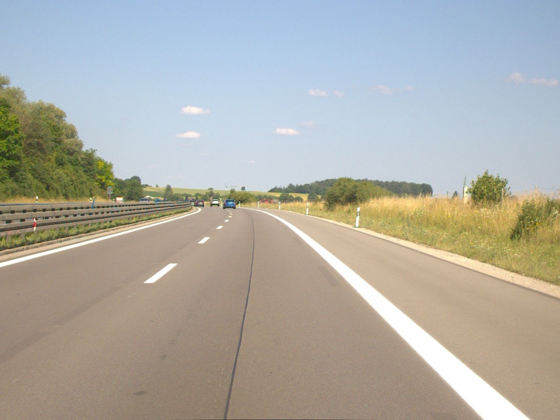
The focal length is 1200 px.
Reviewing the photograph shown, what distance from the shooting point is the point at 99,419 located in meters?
8.09

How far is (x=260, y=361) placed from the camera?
11.1 m

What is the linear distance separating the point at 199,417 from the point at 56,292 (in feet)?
35.4

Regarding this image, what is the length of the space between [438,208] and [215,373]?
153ft

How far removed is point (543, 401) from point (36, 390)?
389 centimetres

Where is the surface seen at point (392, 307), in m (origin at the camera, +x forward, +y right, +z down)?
(16.51, 1.55, 1.33)

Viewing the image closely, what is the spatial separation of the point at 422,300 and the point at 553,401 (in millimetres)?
8776

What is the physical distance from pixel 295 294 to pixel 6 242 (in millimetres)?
14265

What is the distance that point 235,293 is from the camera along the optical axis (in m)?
18.8

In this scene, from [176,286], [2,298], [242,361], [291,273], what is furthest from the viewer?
[291,273]

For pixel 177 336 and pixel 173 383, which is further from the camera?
pixel 177 336

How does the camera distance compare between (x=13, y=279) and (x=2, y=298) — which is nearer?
(x=2, y=298)

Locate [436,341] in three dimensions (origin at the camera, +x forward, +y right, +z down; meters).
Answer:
(12.73, 1.66, 1.38)

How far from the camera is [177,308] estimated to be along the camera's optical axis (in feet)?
52.4

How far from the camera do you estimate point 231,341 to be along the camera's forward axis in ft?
41.0

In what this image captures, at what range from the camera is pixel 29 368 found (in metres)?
10.5

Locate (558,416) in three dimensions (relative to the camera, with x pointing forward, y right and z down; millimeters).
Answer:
(8424, 1953, 1437)

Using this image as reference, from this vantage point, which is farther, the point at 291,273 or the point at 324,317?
the point at 291,273

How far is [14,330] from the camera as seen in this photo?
13.4m

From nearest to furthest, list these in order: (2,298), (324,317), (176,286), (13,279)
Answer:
(324,317), (2,298), (176,286), (13,279)

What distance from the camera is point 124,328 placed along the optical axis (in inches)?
535

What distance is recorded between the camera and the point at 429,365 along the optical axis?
1085cm

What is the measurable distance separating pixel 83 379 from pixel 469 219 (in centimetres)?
3780
